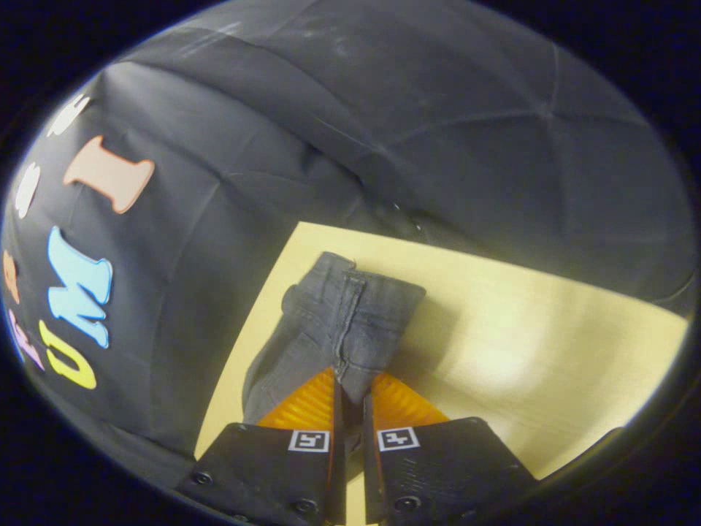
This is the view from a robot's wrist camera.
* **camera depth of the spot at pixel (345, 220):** 78.3 cm.
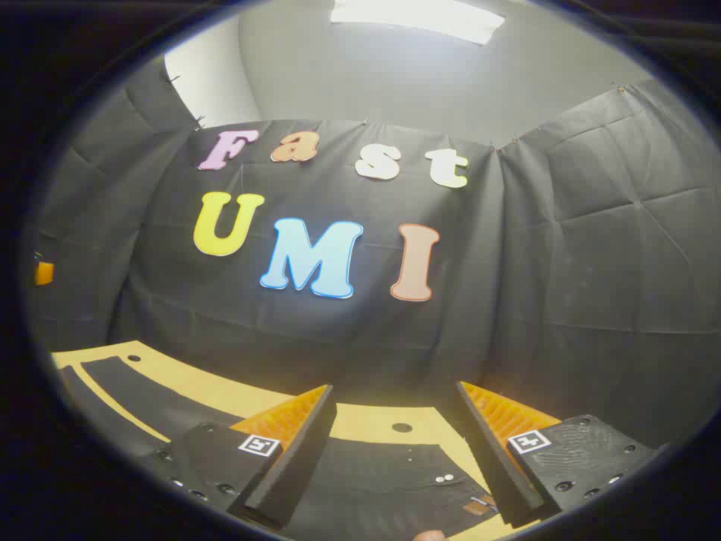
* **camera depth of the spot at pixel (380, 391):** 82.2 cm.
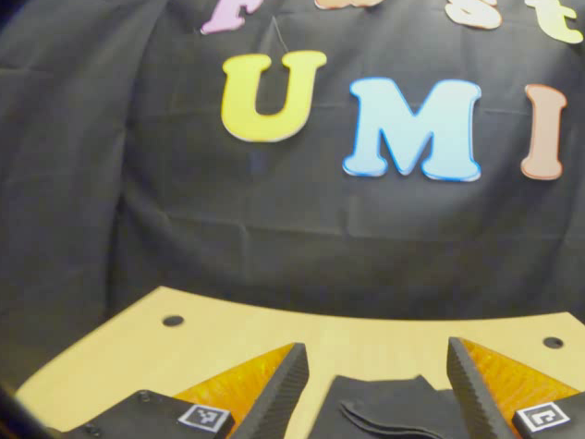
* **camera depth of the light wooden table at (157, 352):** 55.5 cm.
